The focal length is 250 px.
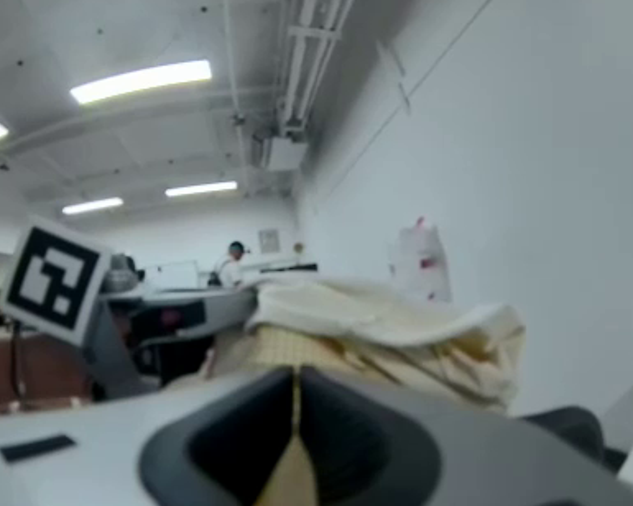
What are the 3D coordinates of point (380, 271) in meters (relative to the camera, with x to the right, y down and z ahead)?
(0.587, 0.173, 2.240)

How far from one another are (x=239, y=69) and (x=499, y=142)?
2.841 meters

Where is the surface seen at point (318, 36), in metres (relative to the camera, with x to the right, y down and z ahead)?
(0.038, -1.521, 1.406)

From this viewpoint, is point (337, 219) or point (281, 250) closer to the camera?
point (337, 219)

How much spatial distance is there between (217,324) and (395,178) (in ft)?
6.046

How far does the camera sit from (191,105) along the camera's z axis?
2.690 meters

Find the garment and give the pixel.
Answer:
(397, 326)

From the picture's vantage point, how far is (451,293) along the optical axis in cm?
139.3

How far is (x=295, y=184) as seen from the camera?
5.253 meters

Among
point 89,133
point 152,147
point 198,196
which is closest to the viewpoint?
point 89,133

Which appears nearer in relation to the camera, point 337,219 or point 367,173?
point 367,173

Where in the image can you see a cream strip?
[288, 483]

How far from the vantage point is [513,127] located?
0.832 meters

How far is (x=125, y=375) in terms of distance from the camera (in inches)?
5.12

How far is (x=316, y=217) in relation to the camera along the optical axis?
4066 mm

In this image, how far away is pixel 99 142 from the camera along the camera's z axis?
280.4cm

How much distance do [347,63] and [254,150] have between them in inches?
69.74

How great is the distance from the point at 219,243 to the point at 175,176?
1759 millimetres

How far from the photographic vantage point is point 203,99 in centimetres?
272.2
